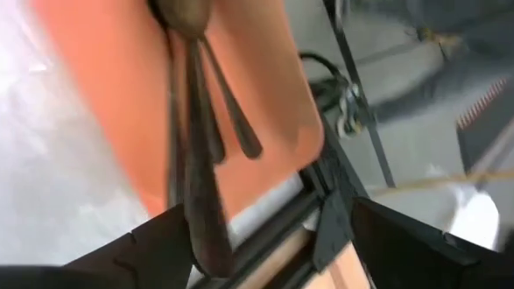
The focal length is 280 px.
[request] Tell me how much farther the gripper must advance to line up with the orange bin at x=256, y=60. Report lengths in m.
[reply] Approx. 0.132 m.
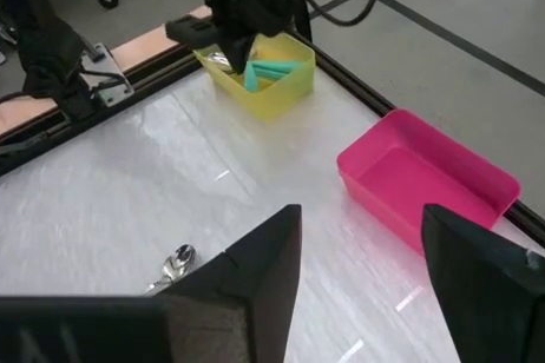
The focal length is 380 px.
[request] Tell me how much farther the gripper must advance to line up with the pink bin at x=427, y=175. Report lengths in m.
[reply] Approx. 0.377 m.
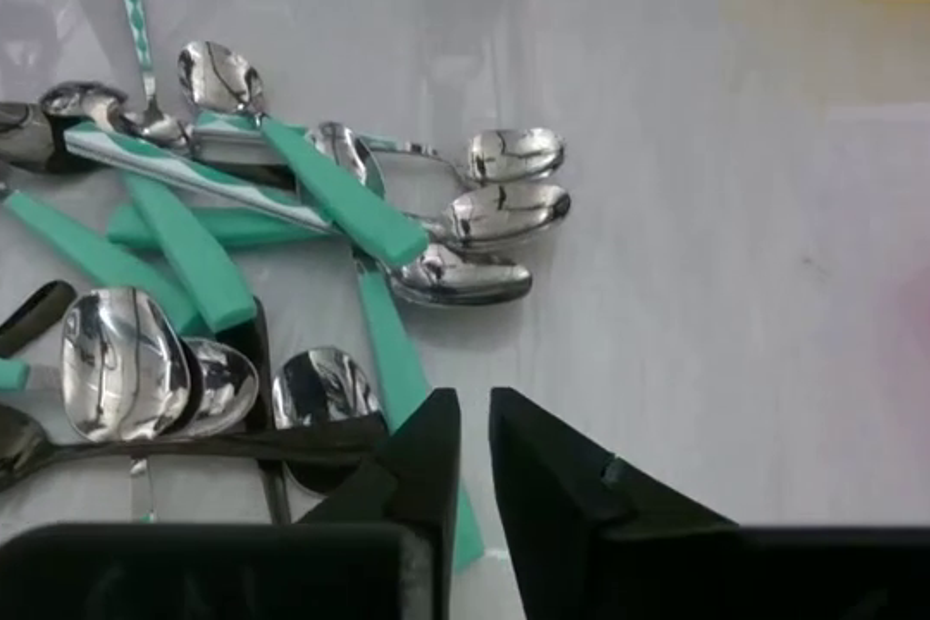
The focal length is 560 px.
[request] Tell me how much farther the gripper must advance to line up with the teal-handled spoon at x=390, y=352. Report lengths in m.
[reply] Approx. 0.091 m.
